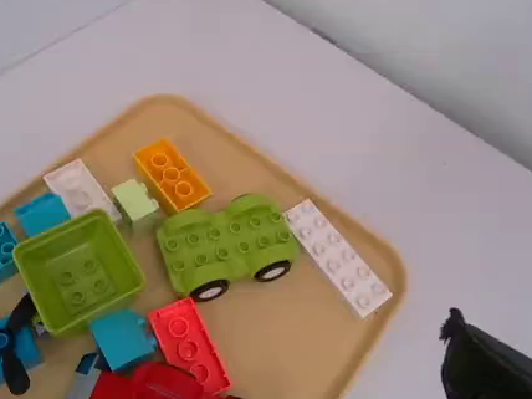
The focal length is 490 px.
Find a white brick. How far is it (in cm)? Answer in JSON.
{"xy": [336, 259], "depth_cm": 36.3}
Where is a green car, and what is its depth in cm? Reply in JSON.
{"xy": [228, 243], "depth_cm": 34.8}
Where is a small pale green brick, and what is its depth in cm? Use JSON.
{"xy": [136, 199], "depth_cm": 34.8}
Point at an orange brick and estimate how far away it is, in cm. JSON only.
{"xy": [172, 177], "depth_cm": 37.9}
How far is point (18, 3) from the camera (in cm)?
41.4
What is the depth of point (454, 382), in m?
0.090
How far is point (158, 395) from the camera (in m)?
0.271
